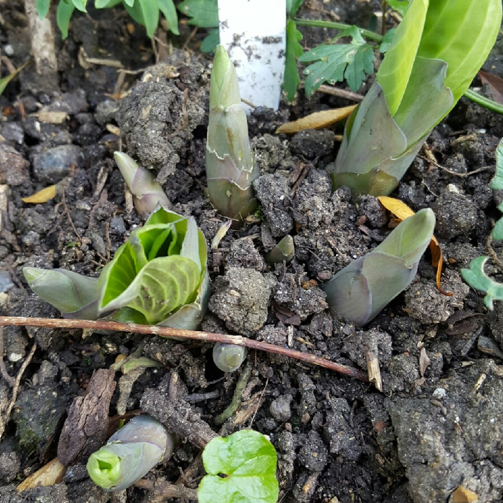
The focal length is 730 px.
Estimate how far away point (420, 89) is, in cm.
20.7
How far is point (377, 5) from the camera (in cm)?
28.8
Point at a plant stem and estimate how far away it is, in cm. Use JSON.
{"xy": [339, 26], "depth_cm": 25.8}
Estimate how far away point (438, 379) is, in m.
0.204
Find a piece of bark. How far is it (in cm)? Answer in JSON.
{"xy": [88, 420], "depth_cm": 20.3}
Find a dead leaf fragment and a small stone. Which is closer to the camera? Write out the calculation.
Dead leaf fragment: at (434, 243), depth ≈ 21.8 cm
Small stone: at (57, 163), depth ≈ 25.7 cm
Comparison: 21.8 < 25.7
Closer to the camera: dead leaf fragment
